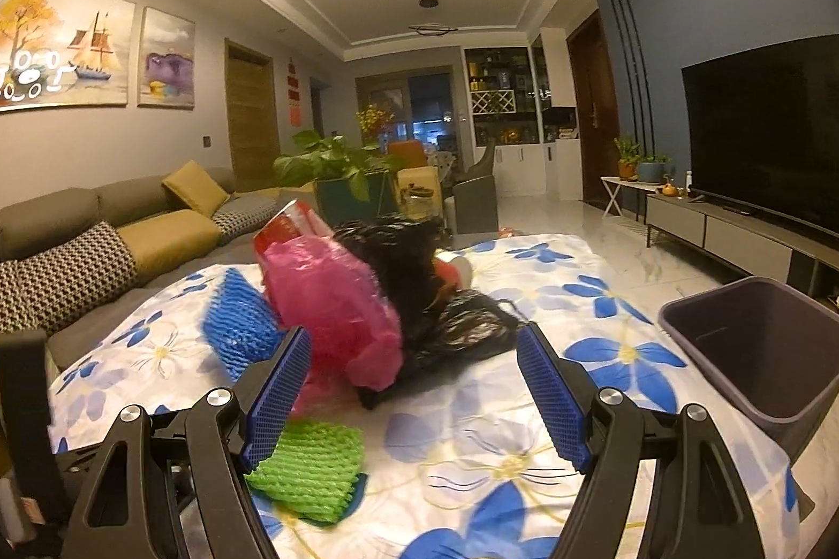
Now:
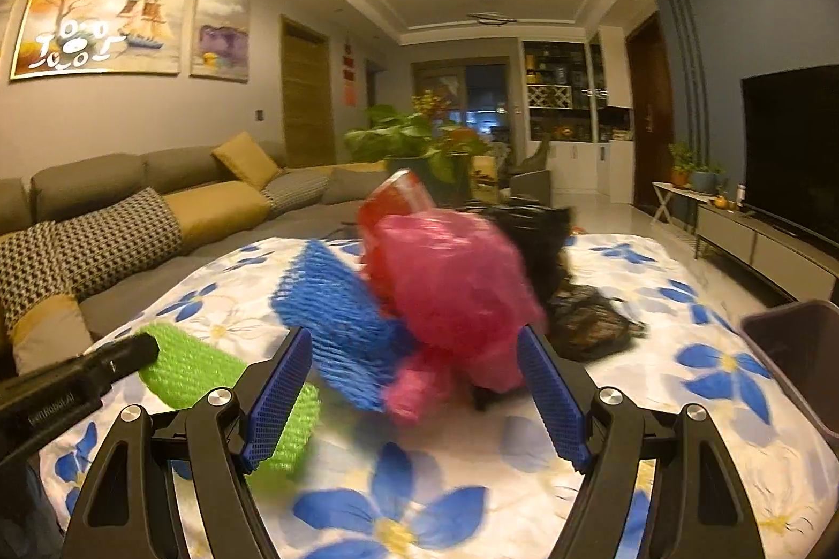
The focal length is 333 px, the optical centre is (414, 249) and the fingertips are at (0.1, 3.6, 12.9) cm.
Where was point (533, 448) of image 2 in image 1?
[413, 441]
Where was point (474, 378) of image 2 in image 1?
[351, 379]
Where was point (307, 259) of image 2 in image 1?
[223, 285]
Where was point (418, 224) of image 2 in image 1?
[291, 249]
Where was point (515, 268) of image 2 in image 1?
[367, 282]
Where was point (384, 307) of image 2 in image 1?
[279, 321]
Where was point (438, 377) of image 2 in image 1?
[318, 379]
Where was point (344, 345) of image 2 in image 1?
[248, 354]
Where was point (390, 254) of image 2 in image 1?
[272, 277]
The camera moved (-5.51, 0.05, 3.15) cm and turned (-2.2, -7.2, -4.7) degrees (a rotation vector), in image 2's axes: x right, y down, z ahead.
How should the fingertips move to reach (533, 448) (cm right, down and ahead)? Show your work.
Match in image 1: (413, 441)
Lens distortion: too large to triangulate
Depth by eye ≈ 15.5 cm
Right of the camera ≈ 6.7 cm
Down from the camera ≈ 11.3 cm
Offset = (right, down, depth) - fingertips = (6.7, 11.3, 15.5) - (0.1, 3.6, 12.9) = (6.6, 7.7, 2.6) cm
Between the fingers? no
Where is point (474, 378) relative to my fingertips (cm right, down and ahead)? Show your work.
Match in image 1: (351, 379)
Lens distortion: too large to triangulate
Depth by eye ≈ 17.7 cm
Right of the camera ≈ 3.4 cm
Down from the camera ≈ 7.3 cm
Offset = (right, down, depth) - fingertips = (3.4, 7.3, 17.7) - (0.1, 3.6, 12.9) = (3.3, 3.7, 4.8) cm
Between the fingers? no
